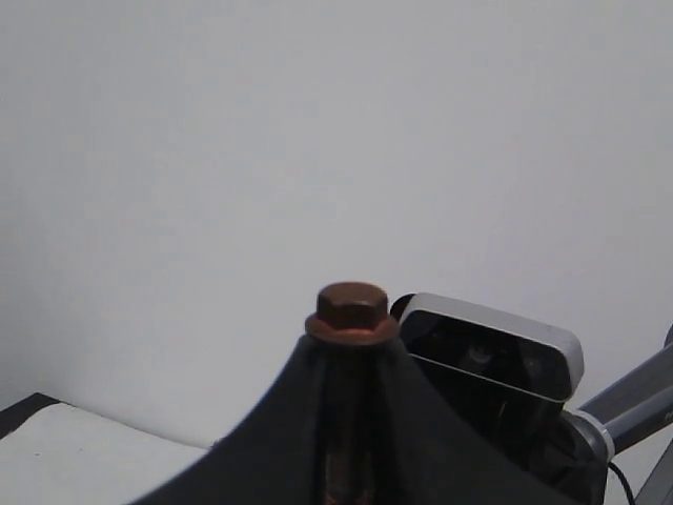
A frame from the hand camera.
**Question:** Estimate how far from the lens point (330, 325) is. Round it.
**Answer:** 10 cm

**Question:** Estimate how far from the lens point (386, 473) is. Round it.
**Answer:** 9 cm

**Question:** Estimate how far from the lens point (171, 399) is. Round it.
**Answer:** 74 cm

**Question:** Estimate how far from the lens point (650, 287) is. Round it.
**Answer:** 58 cm

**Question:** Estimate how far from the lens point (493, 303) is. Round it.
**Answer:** 62 cm

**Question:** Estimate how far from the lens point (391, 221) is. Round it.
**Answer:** 62 cm

